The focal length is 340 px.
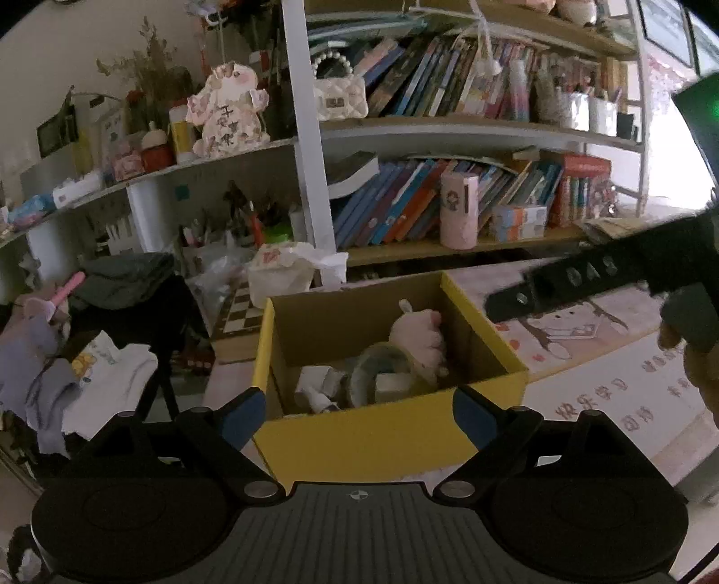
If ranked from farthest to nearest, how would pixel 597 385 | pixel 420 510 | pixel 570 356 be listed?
1. pixel 570 356
2. pixel 597 385
3. pixel 420 510

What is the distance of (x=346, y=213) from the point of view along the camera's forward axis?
28.52 inches

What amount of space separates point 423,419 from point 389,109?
64.3cm

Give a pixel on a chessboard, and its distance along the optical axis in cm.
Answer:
(238, 310), 54.3 cm

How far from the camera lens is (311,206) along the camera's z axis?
2.020 ft

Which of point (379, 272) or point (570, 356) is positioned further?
point (379, 272)

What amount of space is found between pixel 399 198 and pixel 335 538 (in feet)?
2.431

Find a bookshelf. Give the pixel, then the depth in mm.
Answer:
(404, 252), 727 mm

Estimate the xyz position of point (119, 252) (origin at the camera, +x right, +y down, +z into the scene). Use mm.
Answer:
(-614, -146, 681)

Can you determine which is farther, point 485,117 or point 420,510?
point 485,117

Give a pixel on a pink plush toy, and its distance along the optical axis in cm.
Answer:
(418, 342), 40.6 cm

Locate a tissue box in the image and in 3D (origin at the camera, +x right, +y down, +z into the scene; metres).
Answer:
(283, 274), at (-0.116, -0.053, 0.491)

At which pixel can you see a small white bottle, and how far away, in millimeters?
(317,400), 364 millimeters

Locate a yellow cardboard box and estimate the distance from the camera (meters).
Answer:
[387,431], 0.263 meters

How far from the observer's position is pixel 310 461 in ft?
0.885

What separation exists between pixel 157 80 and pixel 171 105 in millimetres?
165

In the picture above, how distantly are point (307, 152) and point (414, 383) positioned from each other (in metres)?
0.456

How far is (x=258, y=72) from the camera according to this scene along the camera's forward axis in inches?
22.29

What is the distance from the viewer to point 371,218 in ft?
2.421

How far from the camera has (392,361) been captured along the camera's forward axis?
369 millimetres

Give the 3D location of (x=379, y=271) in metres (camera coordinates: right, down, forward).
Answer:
(0.043, -0.093, 0.807)

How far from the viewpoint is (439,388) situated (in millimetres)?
400

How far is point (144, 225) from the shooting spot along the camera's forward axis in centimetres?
65.2
